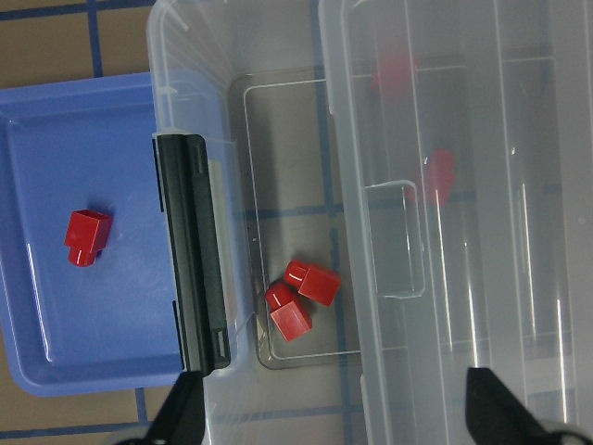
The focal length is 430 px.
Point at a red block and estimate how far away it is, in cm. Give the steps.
Location: (318, 283)
Edges: (286, 269), (336, 291)
Span in the image = √((336 − 286)² + (291 − 269)²) = 55 px
Actual span ≈ 5.6 cm
Depth = focal length × actual span ÷ span in the image = 430 × 5.6 ÷ 55 = 43.8 cm
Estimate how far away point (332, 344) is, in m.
0.484
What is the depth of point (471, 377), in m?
0.140
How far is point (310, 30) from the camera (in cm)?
39.2
